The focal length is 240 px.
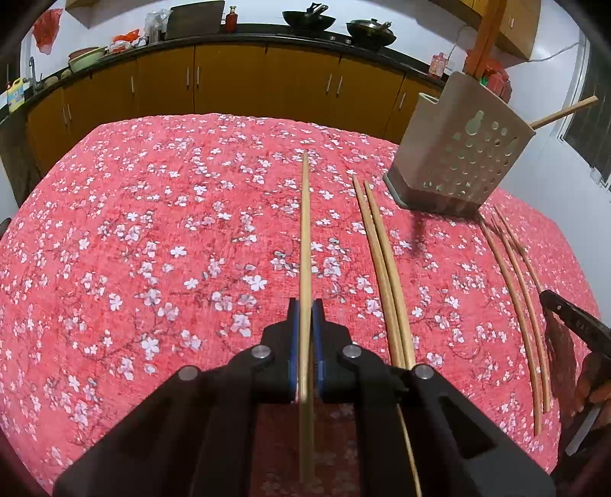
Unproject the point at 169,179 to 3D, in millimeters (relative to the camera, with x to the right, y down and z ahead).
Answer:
(-123, -64, 182)

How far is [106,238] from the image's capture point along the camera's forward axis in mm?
131

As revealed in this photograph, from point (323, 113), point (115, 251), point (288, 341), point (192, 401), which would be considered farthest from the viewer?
point (323, 113)

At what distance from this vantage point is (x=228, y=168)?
0.204 meters

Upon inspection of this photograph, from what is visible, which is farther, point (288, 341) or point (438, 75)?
point (438, 75)

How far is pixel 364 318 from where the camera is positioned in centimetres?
13.5

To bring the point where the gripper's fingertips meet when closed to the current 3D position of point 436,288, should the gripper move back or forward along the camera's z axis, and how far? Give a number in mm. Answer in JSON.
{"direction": "forward", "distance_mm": 28}

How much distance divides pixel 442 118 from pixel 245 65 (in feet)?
3.943

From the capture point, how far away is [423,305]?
147 millimetres

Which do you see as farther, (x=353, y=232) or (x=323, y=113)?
(x=323, y=113)

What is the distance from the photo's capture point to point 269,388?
64 millimetres

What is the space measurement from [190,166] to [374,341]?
0.699 feet

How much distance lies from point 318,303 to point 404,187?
0.155 meters

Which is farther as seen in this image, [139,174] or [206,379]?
[139,174]

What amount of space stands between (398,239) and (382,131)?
1.346 m

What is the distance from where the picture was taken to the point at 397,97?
1.069 m

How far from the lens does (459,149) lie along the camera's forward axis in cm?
16.1

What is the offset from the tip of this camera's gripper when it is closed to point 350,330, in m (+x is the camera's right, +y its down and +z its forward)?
(0.027, 0.012, -0.002)

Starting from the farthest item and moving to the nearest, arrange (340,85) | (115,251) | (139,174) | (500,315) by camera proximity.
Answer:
(340,85) → (139,174) → (500,315) → (115,251)

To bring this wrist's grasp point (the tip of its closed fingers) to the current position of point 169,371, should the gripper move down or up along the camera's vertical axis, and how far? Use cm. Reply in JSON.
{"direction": "down", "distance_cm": 2.7}

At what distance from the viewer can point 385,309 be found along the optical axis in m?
0.138

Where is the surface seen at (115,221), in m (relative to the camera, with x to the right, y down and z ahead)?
(-0.151, -0.023, 0.142)

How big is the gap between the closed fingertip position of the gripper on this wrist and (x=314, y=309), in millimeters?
21

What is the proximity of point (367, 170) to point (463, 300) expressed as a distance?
168 mm

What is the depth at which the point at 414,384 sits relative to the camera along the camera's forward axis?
0.202ft

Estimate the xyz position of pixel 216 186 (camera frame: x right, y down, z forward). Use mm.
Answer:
(-75, -54, 185)

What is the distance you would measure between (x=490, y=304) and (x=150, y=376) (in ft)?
0.843
